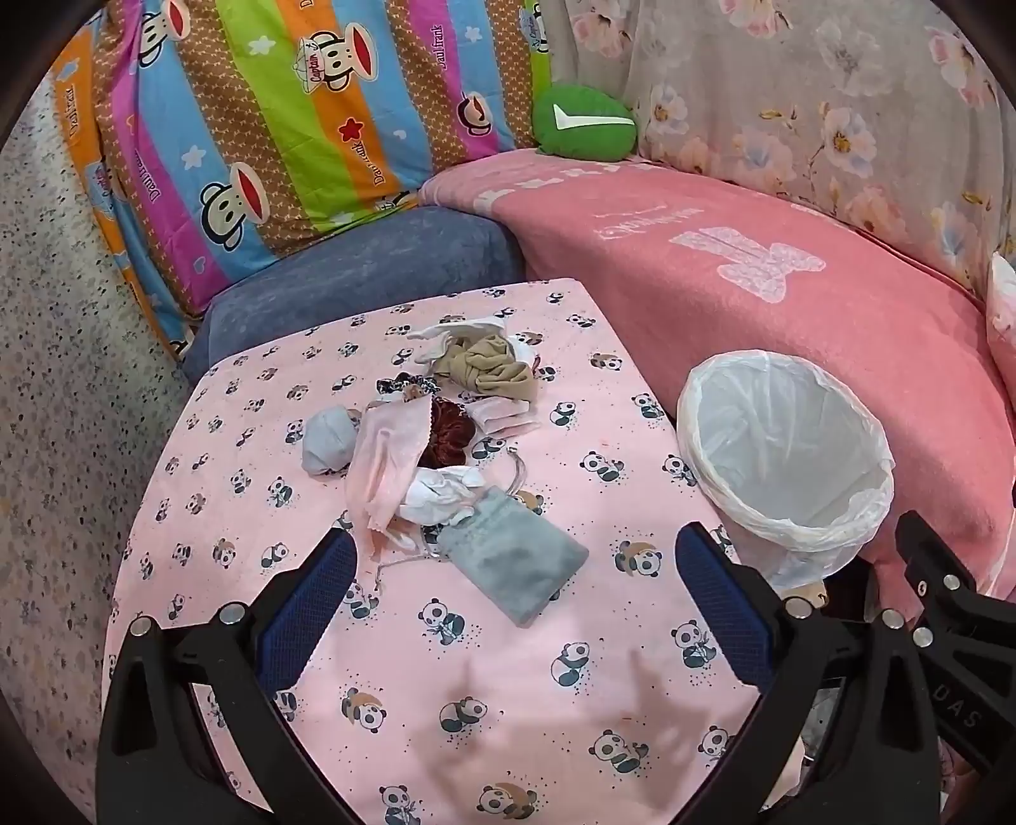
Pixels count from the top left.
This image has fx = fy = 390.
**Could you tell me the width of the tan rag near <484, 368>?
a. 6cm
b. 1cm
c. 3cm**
a. 6cm

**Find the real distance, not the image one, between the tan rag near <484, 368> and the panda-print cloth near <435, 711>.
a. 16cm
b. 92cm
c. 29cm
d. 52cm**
c. 29cm

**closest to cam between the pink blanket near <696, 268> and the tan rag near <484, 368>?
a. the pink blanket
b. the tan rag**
b. the tan rag

